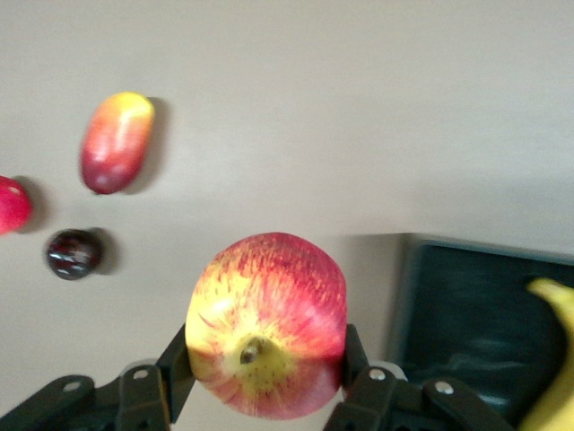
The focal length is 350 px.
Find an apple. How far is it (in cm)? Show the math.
Position in the image: (265, 323)
Endpoints: (187, 317), (344, 332)
Size in the image = √((344 - 187)² + (332 - 317)²) = 158 px
Actual size ≈ 5.9 cm
Depth = focal length × actual size / size in the image = 350 × 5.9 / 158 = 13.1 cm
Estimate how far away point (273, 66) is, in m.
0.382
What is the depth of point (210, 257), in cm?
42.1
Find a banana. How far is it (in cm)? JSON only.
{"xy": [551, 413], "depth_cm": 36.0}
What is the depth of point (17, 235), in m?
0.457
